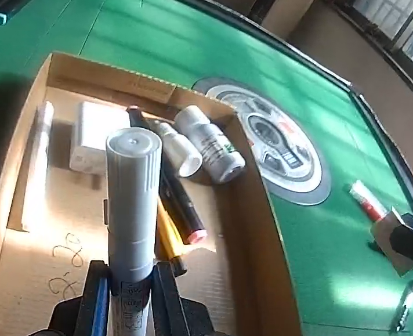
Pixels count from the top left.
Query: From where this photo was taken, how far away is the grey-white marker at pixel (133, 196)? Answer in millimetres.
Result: Roughly 90 millimetres.
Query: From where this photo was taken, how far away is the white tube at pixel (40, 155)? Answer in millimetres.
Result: Roughly 235 millimetres.
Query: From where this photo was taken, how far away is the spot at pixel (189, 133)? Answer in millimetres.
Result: Roughly 335 millimetres.
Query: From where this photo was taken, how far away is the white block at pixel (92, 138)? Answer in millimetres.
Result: Roughly 248 millimetres.
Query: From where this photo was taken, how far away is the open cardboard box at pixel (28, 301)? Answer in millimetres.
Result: Roughly 172 millimetres.
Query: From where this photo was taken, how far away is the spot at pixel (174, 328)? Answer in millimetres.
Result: Roughly 81 millimetres.
